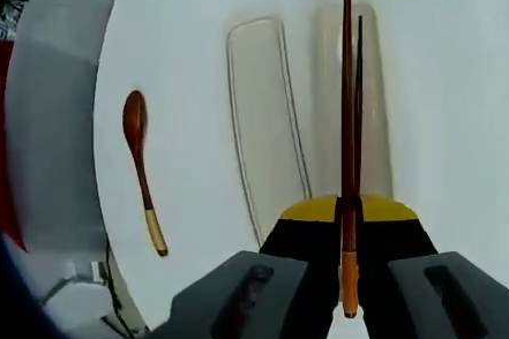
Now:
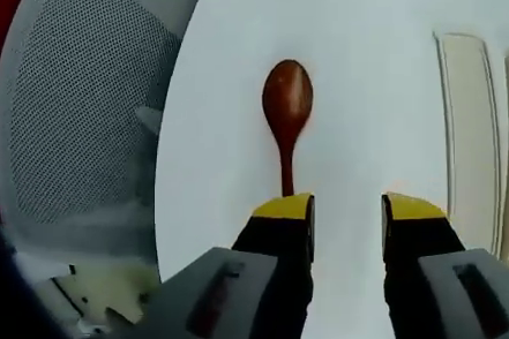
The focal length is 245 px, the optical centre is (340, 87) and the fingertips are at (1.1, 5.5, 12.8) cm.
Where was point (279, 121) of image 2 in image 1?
[131, 138]
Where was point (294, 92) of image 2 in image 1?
[135, 115]
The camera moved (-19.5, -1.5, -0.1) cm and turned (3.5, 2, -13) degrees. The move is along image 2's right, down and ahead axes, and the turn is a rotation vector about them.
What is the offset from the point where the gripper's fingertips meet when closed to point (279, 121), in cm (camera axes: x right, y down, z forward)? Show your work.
Same point in image 1: (131, 138)
Lens distortion: too large to triangulate
Depth by eye: about 17.8 cm
Right of the camera = (x - centre x) * depth / focal length = (279 - 340) * 17.8 / 245 = -4.4 cm
Down from the camera = (y - centre y) * depth / focal length = (121 - 87) * 17.8 / 245 = 2.5 cm
Offset = (right, down, depth) - fingertips = (-4.4, 2.5, 17.8) - (1.1, 5.5, 12.8) = (-5.5, -3.0, 5.0) cm
Between the fingers? no
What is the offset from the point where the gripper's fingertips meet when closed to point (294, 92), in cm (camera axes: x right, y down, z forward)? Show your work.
Same point in image 1: (135, 115)
Lens distortion: too large to triangulate
Depth by eye: about 18.4 cm
Right of the camera = (x - centre x) * depth / focal length = (294 - 340) * 18.4 / 245 = -3.5 cm
Down from the camera = (y - centre y) * depth / focal length = (92 - 87) * 18.4 / 245 = 0.4 cm
Offset = (right, down, depth) - fingertips = (-3.5, 0.4, 18.4) - (1.1, 5.5, 12.8) = (-4.6, -5.1, 5.6) cm
Between the fingers? no
